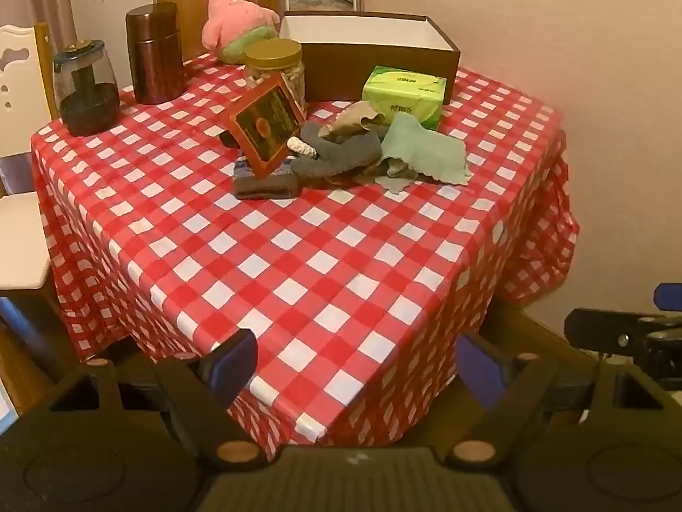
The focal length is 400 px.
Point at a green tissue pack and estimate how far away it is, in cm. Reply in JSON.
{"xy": [405, 94], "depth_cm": 61.3}
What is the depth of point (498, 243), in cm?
60.4
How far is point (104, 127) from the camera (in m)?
0.624
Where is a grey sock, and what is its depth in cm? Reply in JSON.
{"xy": [337, 156], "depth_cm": 53.8}
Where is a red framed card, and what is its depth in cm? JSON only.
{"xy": [264, 124], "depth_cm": 53.2}
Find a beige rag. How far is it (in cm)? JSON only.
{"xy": [359, 118], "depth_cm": 53.5}
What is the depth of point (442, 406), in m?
1.062
